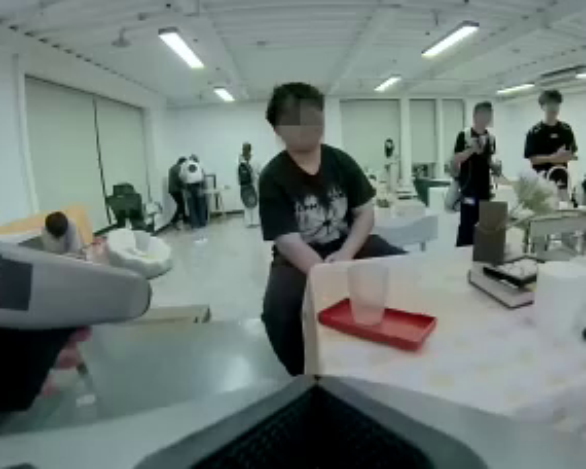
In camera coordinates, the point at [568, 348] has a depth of 35.2 cm.
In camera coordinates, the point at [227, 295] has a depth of 283.5 cm.
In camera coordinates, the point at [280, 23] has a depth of 300.0 cm.
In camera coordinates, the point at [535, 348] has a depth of 37.6 cm.
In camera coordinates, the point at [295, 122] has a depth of 111.2 cm.
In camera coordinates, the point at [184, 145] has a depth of 508.7 cm.
